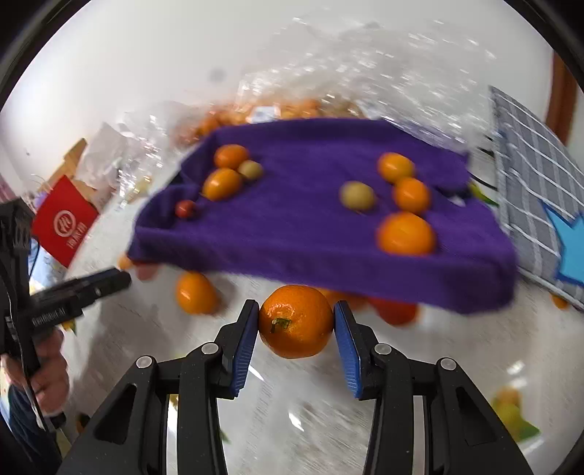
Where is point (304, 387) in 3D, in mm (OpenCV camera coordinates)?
(5, 89, 125)

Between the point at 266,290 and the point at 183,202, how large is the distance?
0.140 meters

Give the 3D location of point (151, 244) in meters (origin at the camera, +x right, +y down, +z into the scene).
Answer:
(-0.146, -0.005, 0.193)

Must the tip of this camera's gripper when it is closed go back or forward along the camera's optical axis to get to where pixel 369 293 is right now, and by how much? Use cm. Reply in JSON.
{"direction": "forward", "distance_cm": 2.1}

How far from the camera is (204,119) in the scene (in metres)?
0.350

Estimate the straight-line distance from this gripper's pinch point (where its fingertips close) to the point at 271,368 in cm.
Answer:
4.9

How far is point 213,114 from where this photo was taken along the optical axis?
36.4 centimetres

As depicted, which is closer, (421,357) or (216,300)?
(421,357)

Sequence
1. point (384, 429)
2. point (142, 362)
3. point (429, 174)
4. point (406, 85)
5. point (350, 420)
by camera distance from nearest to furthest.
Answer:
point (384, 429)
point (142, 362)
point (350, 420)
point (429, 174)
point (406, 85)

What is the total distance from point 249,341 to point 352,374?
46 mm

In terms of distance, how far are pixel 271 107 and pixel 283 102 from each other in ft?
0.072

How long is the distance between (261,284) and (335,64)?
0.360 meters

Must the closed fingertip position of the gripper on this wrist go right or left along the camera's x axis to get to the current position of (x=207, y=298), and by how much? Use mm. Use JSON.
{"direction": "left", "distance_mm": 68}

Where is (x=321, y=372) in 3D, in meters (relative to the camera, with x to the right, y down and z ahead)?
(0.016, 0.080, 0.129)

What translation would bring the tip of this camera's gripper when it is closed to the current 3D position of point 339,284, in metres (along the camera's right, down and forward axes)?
(0.029, -0.012, 0.024)

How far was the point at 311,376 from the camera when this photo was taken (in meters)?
0.129

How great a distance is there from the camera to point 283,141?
28.4 centimetres

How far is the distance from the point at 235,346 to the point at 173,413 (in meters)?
0.118

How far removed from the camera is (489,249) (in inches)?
4.44

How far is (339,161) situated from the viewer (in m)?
0.243

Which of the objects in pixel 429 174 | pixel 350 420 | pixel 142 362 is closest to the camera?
pixel 142 362

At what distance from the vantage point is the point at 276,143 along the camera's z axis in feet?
0.937

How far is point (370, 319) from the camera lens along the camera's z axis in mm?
145

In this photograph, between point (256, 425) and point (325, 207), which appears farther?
point (325, 207)

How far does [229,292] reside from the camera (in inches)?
6.95

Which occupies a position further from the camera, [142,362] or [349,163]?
[349,163]
